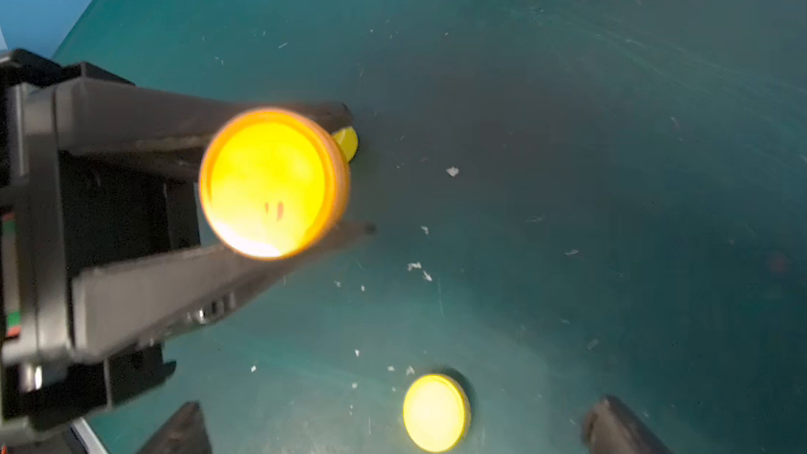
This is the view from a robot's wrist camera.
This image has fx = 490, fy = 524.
- lateral gap from the jaws to the lid seen at column 273, row 176: left 28 millimetres
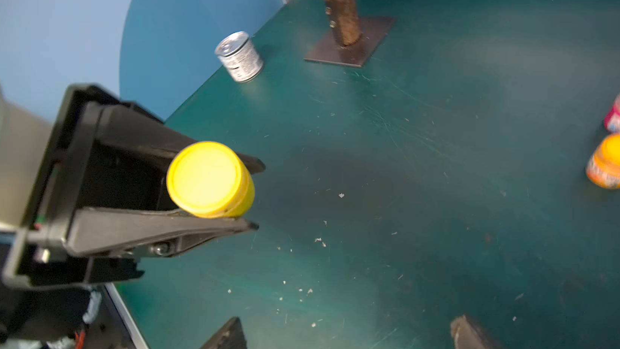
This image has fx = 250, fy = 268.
- lateral gap from the jaws to the small yellow paint jar seen at column 209, row 183: left 59 millimetres
